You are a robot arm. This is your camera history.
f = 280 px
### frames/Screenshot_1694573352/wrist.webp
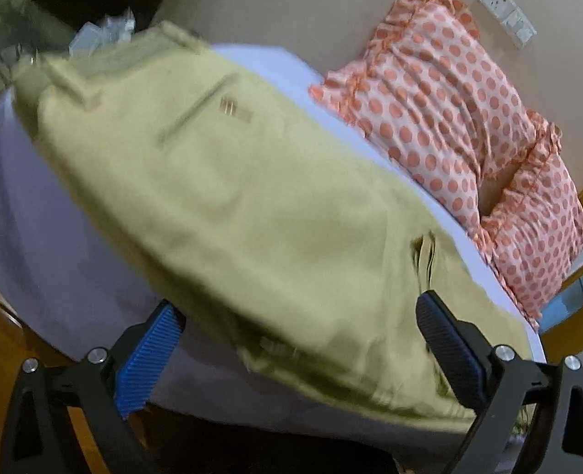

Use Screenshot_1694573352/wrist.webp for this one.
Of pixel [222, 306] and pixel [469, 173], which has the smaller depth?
pixel [222, 306]
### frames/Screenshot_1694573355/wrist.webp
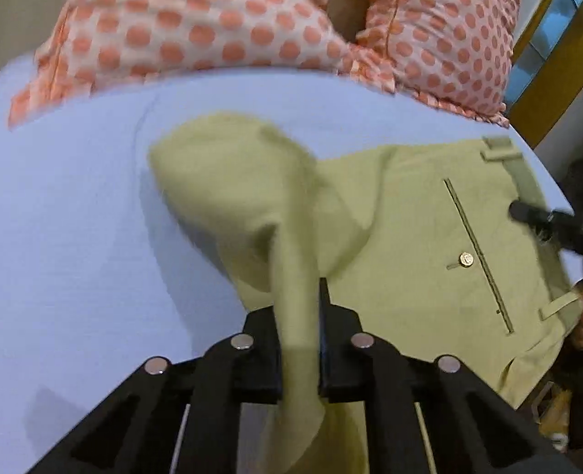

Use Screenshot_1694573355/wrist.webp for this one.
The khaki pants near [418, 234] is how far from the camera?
approximately 197 mm
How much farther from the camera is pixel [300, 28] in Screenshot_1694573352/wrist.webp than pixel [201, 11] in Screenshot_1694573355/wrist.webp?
295 mm
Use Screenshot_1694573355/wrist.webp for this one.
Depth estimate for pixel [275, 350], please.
approximately 82 mm
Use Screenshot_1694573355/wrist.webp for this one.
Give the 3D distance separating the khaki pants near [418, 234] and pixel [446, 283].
approximately 43 mm
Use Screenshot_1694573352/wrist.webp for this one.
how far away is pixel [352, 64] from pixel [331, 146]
approximately 364 mm
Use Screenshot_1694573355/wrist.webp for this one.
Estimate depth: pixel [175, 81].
approximately 254 mm
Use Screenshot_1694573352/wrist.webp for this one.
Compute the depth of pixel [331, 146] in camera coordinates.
approximately 248 mm
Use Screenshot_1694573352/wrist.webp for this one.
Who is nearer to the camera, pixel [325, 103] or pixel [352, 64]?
pixel [325, 103]
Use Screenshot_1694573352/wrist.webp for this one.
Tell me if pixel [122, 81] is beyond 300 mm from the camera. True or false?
false
